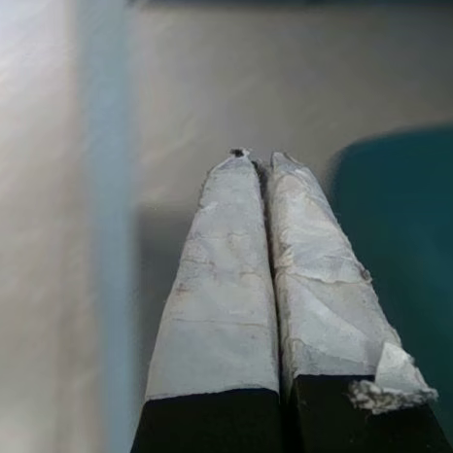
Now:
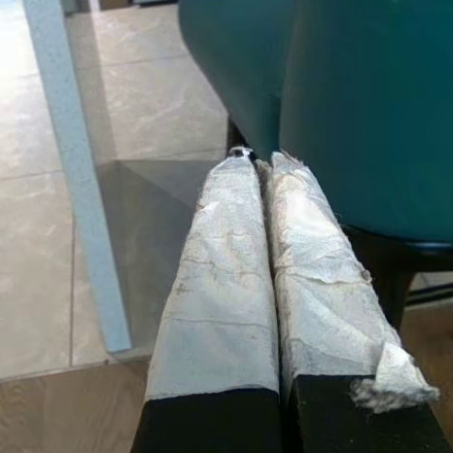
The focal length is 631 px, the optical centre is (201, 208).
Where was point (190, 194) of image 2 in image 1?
hidden
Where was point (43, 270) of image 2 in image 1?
[31, 351]
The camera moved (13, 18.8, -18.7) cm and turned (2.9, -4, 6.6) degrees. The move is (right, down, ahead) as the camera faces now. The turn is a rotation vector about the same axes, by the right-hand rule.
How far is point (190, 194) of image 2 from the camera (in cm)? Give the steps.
In image 1: hidden, so can't triangulate
Depth by eye ≈ 137.2 cm
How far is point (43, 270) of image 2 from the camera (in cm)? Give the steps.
In image 1: (31, 351)
Lens distortion: small
With the camera's turn undone = (31, 351) rotated by (-2.9, 4, -6.6) degrees = (95, 399)
Parallax in y = 399 - 270 = 129 px
Pixels from centre = 399 - 208 = 191 px
Depth = (focal length × move down - pixels from centre × move ahead) / parallax = (631 × 18.8 - 191 × (-18.7)) / 129 = (11862.8 - (-3571.7)) / 129 = 15434.5 / 129 = 119.6 cm
